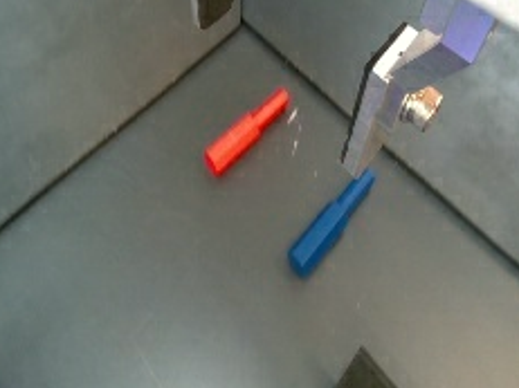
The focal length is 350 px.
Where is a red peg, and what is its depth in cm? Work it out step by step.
Pixel: (250, 135)
Edges: (208, 167), (285, 91)
Apparent span = sqrt((285 - 208)^2 + (167 - 91)^2) = 108 px
Actual span: about 10.2 cm
Distance = focal length * actual span / apparent span = 350 * 10.2 / 108 = 33.1 cm
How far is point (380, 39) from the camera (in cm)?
35.3
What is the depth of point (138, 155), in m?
0.355
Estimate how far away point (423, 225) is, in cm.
32.0
